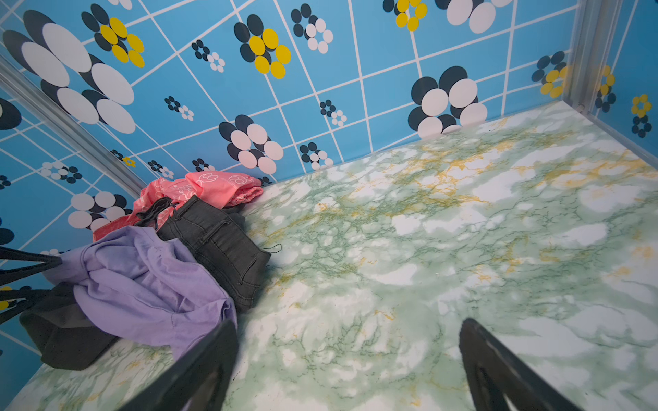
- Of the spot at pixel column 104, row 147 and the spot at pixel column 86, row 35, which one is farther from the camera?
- The spot at pixel column 104, row 147.
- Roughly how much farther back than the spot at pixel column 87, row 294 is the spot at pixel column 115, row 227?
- 24 centimeters.
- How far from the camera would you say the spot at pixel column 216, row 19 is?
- 46 centimeters.
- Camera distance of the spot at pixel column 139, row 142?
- 67 centimeters.
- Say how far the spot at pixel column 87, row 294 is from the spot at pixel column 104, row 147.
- 54 centimeters.
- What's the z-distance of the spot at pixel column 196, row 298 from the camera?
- 36 centimeters.
